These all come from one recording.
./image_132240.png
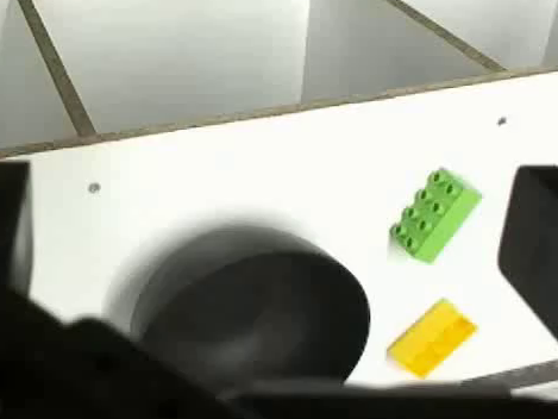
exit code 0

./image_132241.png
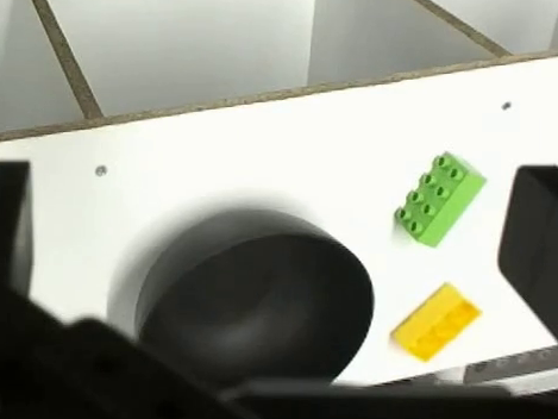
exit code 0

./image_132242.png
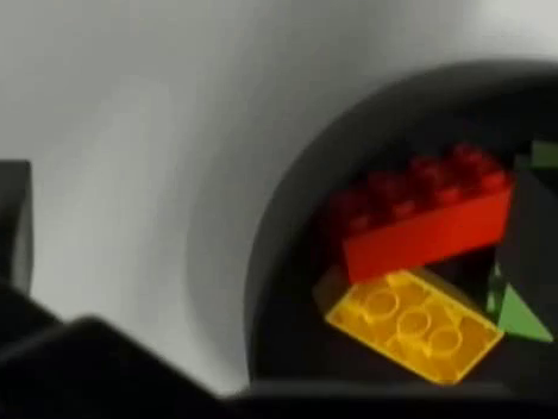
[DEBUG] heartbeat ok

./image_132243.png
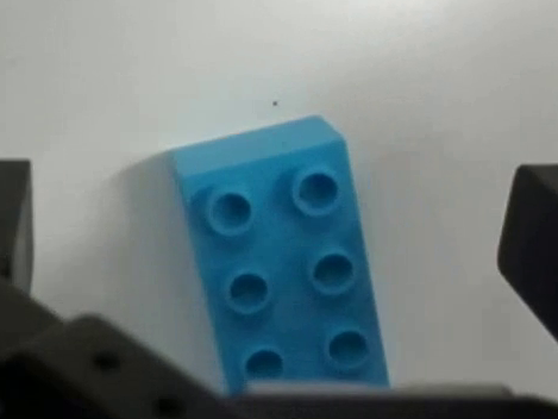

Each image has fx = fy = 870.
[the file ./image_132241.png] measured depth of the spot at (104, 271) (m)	0.627
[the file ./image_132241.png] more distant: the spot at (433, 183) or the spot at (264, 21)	spot at (264, 21)
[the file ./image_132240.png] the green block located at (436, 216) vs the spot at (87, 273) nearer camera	spot at (87, 273)
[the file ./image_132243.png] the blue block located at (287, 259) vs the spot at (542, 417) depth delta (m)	0.079
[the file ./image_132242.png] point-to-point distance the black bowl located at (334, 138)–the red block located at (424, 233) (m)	0.043
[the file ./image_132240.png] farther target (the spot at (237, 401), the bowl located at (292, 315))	bowl located at (292, 315)
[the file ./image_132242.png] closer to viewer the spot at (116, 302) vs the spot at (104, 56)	spot at (104, 56)
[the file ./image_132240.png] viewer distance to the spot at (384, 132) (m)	0.658
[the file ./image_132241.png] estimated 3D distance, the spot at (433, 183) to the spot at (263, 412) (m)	0.635
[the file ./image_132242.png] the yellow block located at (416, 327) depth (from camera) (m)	0.338
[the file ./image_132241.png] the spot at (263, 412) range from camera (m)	0.093
